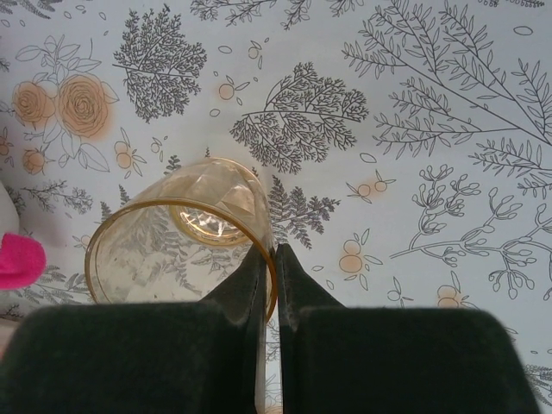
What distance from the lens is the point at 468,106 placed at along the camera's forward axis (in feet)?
0.549

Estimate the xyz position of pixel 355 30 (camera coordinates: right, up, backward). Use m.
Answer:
(0.040, 0.089, -0.172)

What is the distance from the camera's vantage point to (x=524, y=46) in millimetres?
157

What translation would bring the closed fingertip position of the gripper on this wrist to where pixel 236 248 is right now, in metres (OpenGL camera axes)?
(-0.023, -0.007, -0.059)

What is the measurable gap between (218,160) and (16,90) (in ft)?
0.494

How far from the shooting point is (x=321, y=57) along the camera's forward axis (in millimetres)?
179

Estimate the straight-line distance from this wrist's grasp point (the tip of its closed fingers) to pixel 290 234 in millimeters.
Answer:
53

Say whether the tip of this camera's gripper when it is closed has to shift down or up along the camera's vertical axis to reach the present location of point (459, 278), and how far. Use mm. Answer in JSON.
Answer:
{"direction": "down", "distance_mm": 20}

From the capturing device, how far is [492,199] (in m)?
0.173

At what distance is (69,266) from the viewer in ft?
0.799

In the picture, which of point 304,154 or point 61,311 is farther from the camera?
point 304,154

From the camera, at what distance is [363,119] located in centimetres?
18.0

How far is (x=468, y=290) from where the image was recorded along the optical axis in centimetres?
18.4

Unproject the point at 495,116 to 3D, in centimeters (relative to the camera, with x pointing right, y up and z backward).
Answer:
(10.7, 4.4, -16.5)

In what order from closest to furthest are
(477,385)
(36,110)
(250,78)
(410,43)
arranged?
(477,385)
(410,43)
(250,78)
(36,110)

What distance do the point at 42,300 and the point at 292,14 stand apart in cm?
26.7

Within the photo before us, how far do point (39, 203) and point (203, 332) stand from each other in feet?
0.859

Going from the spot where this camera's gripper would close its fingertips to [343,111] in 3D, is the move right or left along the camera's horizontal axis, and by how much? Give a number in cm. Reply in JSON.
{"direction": "right", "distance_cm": 3.7}

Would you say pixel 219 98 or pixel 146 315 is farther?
pixel 219 98

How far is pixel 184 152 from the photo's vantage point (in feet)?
0.678

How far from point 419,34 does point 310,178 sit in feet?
0.296

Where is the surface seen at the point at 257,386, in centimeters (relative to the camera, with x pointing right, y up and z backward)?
(-0.4, -3.7, -6.9)

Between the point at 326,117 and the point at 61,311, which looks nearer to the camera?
the point at 61,311

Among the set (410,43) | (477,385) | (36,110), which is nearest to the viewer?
(477,385)

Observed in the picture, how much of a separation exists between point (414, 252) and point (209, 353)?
17.3 centimetres

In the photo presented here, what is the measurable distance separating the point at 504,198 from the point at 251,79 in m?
0.147

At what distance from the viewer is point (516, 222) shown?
6.78 inches
